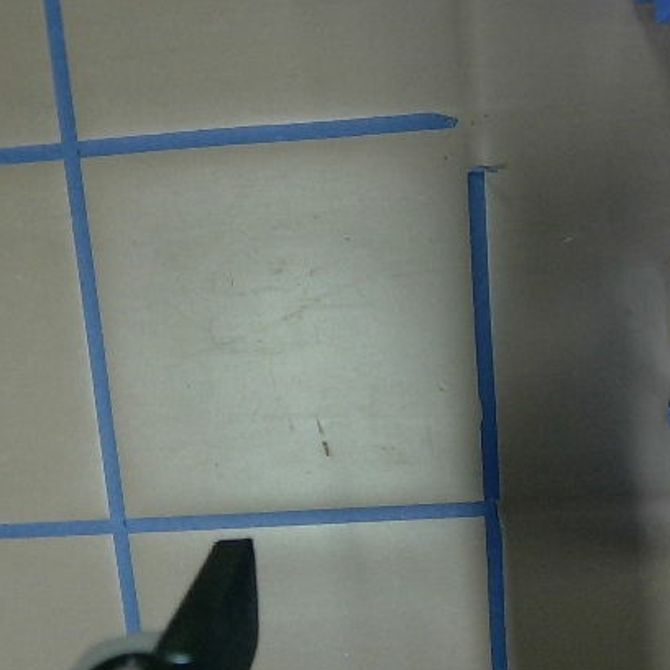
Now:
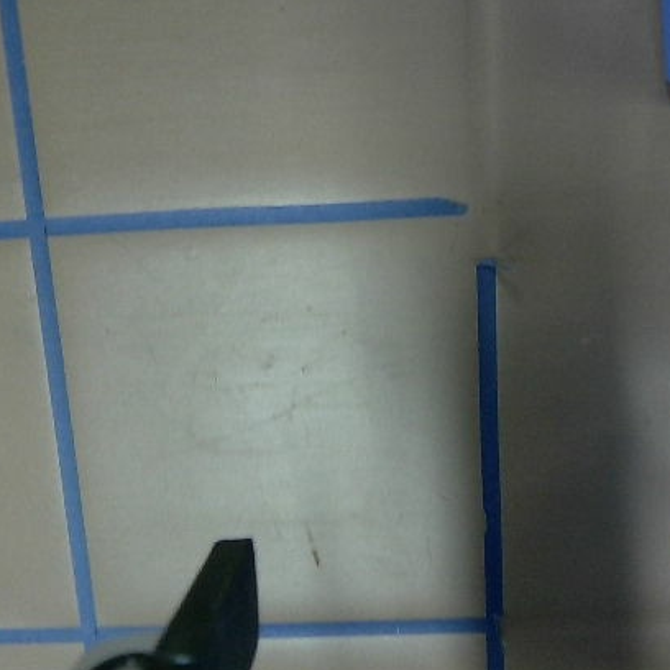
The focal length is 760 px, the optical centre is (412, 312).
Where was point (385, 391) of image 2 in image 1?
[386, 292]
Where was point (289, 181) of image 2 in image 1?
[296, 100]
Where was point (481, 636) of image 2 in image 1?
[481, 518]
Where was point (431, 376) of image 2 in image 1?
[427, 277]
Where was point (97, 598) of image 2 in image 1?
[127, 493]
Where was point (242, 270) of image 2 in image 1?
[255, 182]
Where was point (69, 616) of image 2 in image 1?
[100, 510]
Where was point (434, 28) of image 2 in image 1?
out of view
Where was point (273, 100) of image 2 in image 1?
[281, 27]
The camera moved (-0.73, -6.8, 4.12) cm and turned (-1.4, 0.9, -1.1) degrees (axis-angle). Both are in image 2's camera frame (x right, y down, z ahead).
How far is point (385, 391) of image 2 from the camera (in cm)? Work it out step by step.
In image 1: (386, 292)
Lens distortion: small
With the camera's turn undone = (386, 292) rotated by (1.4, -0.9, 1.1) degrees = (375, 273)
Parallax in y = 273 − 391 = -118 px
Pixels from centre = 273 − 312 = -39 px
Depth = (focal length × move down − pixels from centre × move ahead) / parallax = (760 × (-6.8) − (-39) × 4.12) / (-118) = (-5168 − (-160.68)) / (-118) = -5007.32 / (-118) = 42.4 cm
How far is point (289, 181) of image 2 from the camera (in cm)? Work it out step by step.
In image 1: (296, 100)
Lens distortion: small
With the camera's turn undone = (296, 100) rotated by (1.4, -0.9, 1.1) degrees = (287, 77)
Parallax in y = 77 − 181 = -104 px
Pixels from centre = 77 − 312 = -235 px
Depth = (focal length × move down − pixels from centre × move ahead) / parallax = (760 × (-6.8) − (-235) × 4.12) / (-104) = (-5168 − (-968.2)) / (-104) = -4199.8 / (-104) = 40.4 cm
